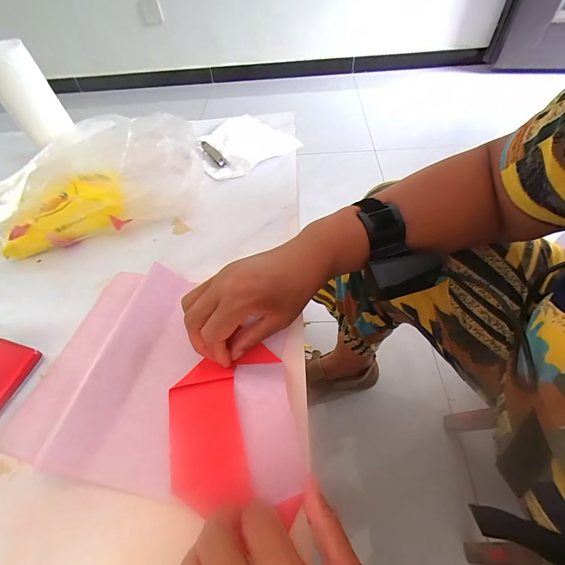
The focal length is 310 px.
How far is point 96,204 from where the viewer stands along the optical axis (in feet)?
1.24

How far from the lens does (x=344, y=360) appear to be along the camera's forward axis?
0.63 m

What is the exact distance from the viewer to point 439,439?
64.4 centimetres

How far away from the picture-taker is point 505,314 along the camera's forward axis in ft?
1.12

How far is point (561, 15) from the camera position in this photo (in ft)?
3.39

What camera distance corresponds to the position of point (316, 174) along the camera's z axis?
3.449 feet

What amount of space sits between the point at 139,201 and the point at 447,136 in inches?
49.69

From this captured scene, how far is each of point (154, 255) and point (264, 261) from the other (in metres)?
0.18

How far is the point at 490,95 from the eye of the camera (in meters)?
1.17

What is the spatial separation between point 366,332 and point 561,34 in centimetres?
137.4

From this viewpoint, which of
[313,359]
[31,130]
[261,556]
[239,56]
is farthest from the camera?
[239,56]

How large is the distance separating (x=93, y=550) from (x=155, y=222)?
0.32m

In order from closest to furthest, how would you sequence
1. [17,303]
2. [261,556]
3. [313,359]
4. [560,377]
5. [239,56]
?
[261,556], [560,377], [17,303], [313,359], [239,56]

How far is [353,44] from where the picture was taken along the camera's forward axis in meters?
1.09

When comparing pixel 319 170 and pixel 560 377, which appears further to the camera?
pixel 319 170

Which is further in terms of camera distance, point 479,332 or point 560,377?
point 479,332

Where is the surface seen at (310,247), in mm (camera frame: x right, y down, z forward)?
(26, -32, 282)

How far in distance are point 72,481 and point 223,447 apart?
0.388 ft

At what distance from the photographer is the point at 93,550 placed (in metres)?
0.21

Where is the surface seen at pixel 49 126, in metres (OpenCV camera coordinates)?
(-0.317, -0.213, 0.424)

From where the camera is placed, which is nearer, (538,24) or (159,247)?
(159,247)

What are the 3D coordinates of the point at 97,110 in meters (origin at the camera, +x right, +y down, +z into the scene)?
(-0.781, -0.727, 1.315)

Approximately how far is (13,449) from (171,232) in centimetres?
25.9
